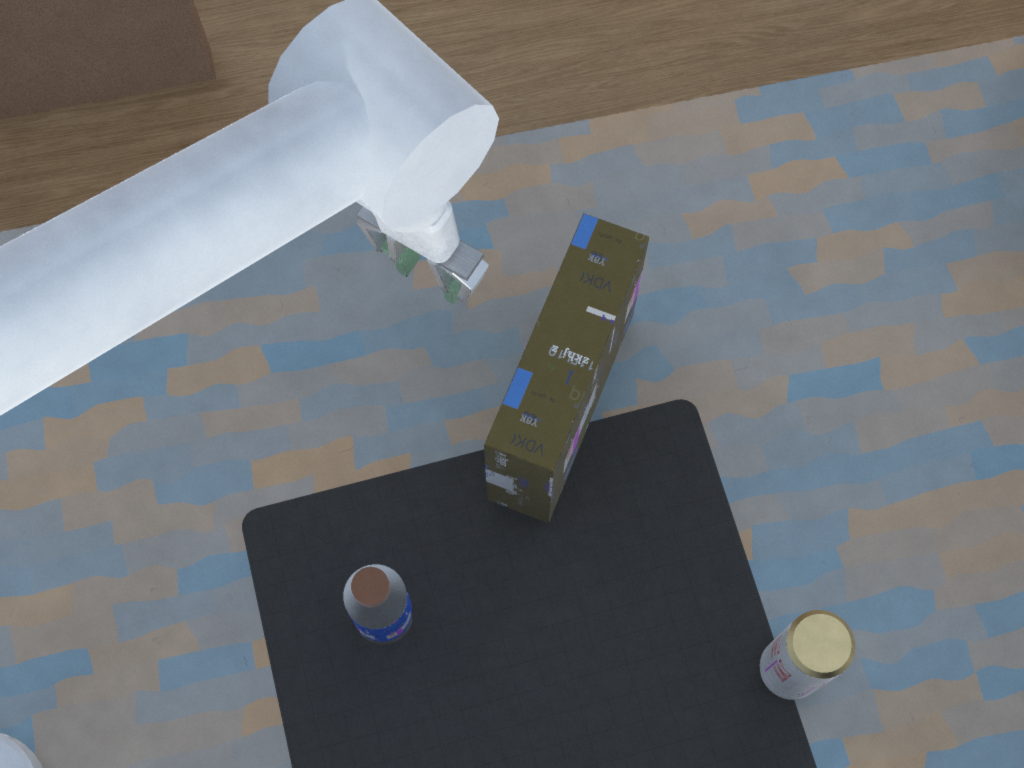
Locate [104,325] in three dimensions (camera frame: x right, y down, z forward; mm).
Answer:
(-199, -29, 685)

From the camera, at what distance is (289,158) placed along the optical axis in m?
0.741

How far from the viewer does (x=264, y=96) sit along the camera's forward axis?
7.447ft

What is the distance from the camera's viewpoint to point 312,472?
126.5 cm

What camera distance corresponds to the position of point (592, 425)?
1.279 m

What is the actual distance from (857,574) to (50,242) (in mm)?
802

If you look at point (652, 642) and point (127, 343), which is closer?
point (652, 642)

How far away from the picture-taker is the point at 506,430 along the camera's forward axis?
43.44 inches

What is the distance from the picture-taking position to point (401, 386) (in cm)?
129.3

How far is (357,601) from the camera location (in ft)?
3.632

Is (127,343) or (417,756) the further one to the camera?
(127,343)

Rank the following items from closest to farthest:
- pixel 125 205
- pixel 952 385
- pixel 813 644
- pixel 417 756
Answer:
pixel 125 205 < pixel 813 644 < pixel 417 756 < pixel 952 385

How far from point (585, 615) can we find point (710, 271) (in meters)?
0.351

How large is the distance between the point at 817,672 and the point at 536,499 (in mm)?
272

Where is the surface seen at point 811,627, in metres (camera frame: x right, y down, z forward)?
(0.231, 0.188, 1.082)

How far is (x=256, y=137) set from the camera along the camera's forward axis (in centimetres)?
74.0

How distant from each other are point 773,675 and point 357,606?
346 mm
